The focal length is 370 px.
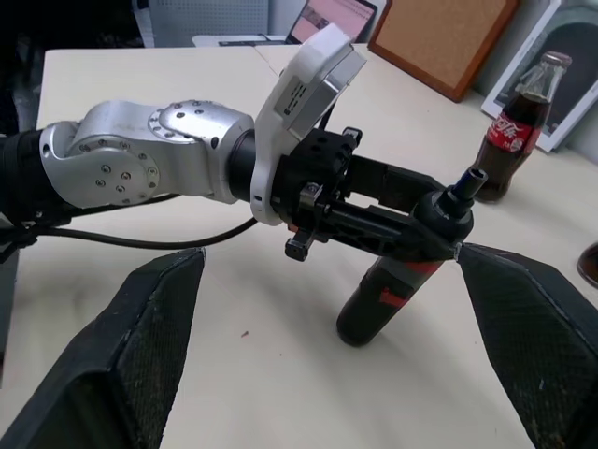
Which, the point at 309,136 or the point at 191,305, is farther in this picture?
the point at 309,136

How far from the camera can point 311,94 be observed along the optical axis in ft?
0.534

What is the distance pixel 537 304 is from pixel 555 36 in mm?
686

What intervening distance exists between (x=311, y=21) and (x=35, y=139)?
1.007 meters

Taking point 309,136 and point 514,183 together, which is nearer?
point 309,136

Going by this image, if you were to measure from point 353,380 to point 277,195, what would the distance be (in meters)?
0.160

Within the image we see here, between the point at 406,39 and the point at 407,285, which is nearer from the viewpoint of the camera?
the point at 407,285

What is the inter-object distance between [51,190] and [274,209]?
141 millimetres

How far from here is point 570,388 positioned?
61 mm

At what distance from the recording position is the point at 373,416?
0.853ft

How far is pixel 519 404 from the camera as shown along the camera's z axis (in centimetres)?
7.4

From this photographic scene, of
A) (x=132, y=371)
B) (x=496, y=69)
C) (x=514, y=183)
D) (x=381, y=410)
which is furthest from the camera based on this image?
(x=496, y=69)

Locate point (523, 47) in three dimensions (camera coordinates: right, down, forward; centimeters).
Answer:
(37.8, -29.5, 60.2)

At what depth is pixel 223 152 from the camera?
0.215 metres

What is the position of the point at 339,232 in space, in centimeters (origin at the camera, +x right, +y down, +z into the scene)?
(2.4, 0.4, 19.9)

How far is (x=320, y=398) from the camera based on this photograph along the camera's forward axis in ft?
0.866

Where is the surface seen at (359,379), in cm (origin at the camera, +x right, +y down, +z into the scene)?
(4.9, 11.6, 27.8)

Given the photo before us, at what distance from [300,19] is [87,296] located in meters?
1.051

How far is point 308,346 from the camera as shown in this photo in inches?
11.46

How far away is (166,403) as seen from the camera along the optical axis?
7.5cm

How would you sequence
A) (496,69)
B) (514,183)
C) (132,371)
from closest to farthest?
(132,371), (514,183), (496,69)

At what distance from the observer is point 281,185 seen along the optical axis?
0.204 metres

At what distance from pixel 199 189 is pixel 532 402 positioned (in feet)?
0.660
